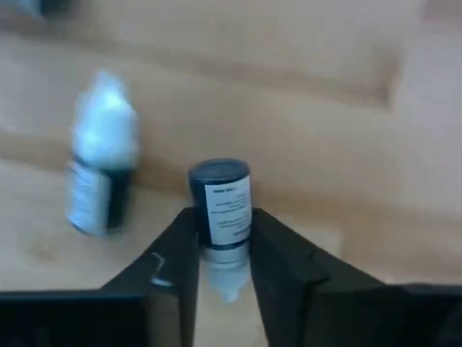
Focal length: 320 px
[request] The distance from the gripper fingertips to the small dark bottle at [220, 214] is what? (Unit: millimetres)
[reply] 19 millimetres.
